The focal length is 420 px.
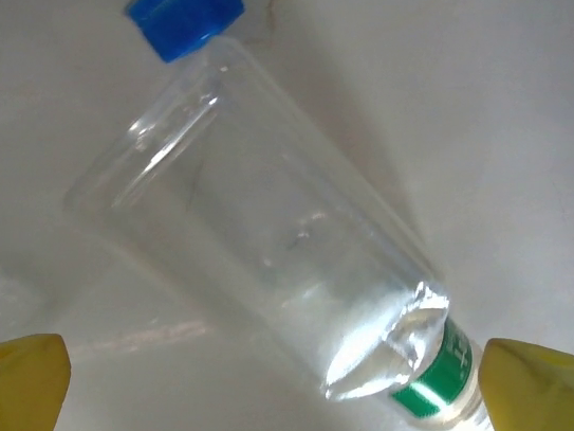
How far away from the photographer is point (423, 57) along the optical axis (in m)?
0.15

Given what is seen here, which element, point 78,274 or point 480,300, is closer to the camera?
point 78,274

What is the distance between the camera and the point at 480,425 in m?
0.15

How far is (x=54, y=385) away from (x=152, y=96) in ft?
0.31

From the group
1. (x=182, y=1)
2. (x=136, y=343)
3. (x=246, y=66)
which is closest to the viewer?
(x=182, y=1)

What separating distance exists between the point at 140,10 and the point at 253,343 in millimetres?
127

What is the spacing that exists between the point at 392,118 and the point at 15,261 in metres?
0.15

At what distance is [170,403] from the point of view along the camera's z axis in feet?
0.56

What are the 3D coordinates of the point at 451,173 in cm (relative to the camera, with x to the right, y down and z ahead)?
(6.4, -1.7, 16.4)

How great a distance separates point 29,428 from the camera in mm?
79

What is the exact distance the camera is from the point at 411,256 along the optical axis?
0.17 m

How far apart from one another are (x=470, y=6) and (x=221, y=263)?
0.428 ft

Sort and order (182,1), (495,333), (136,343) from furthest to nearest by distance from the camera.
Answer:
1. (495,333)
2. (136,343)
3. (182,1)

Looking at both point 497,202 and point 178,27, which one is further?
point 497,202

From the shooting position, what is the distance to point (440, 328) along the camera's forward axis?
13.4 centimetres

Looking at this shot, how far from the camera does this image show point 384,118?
0.15 meters

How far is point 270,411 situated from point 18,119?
15.1cm

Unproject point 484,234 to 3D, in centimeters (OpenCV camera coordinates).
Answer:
(8.1, 0.8, 17.4)

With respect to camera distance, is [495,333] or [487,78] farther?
[495,333]

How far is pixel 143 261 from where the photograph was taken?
6.08 inches

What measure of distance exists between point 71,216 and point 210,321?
0.07m

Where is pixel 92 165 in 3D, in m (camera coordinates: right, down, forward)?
(-0.068, -0.017, 0.143)

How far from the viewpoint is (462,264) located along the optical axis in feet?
0.58
